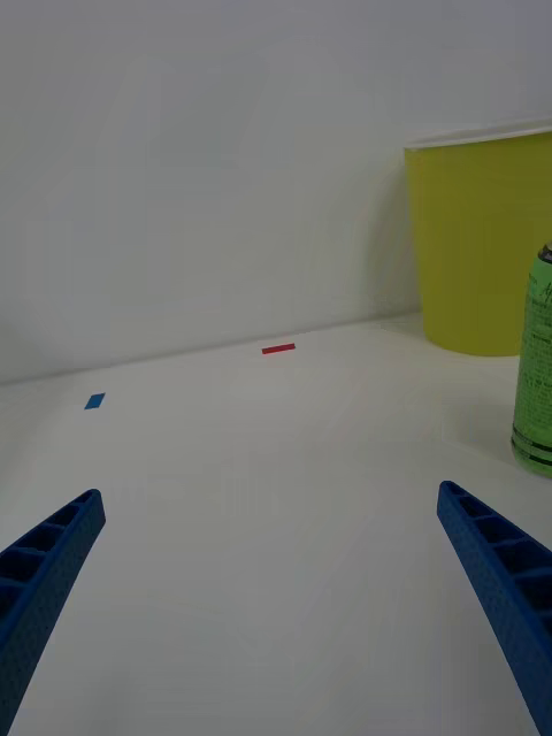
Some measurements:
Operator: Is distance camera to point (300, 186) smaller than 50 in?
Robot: yep
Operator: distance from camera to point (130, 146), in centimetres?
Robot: roughly 52.6 cm
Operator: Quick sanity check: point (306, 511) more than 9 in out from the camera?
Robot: yep
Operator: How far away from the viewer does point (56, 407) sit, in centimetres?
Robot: roughly 57.3 cm
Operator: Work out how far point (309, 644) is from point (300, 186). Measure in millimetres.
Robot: roughly 495 mm
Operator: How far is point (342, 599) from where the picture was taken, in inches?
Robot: roughly 10.7 in
